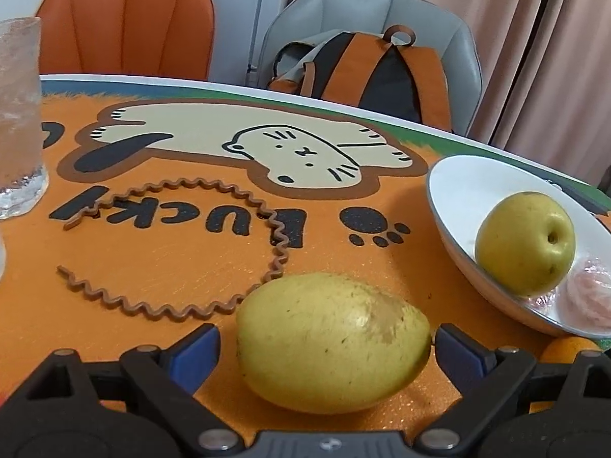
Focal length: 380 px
If this photo were flipped vertically, which side of the large yellow pear near (323,343) would the big yellow pear near (526,237) appear on, right or left? -> Right
Is the big yellow pear near (526,237)'s pixel x-coordinate greater than half the image width? -> Yes
Which way should the white plate near (464,187) slide to get closer to the centre of the photo, right or left? -> Left
To shove the white plate near (464,187) toward the middle of the image, which side of it do you press on, left or right? -> Right
